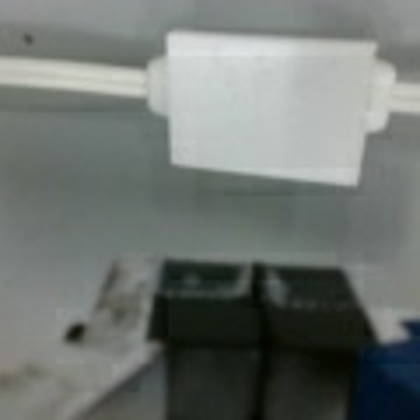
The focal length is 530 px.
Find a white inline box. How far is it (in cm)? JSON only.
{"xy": [264, 110], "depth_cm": 11.5}
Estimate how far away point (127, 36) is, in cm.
13.3
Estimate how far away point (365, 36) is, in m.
0.131
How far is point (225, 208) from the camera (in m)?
0.155
